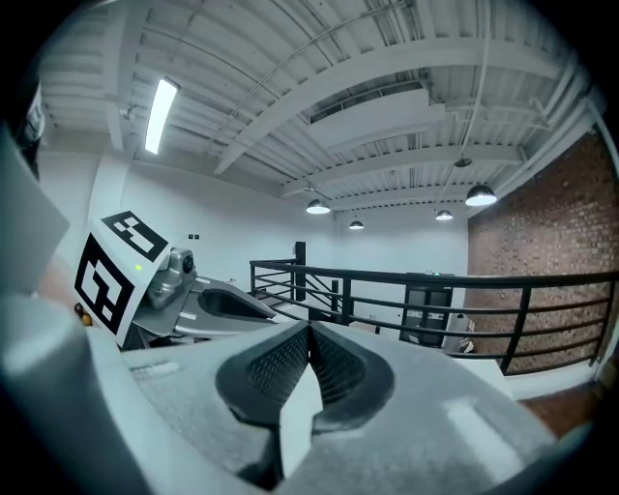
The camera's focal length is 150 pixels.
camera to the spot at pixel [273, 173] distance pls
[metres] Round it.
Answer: 3.4 meters.
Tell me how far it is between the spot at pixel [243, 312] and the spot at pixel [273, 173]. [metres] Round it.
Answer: 3.9 meters.
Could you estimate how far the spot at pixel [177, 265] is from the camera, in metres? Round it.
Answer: 0.1 meters.
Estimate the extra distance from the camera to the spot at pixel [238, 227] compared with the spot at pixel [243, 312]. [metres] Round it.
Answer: 3.1 meters.
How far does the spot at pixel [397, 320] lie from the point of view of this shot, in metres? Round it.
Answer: 5.8 meters.
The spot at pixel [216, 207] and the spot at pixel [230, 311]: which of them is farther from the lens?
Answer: The spot at pixel [216, 207].
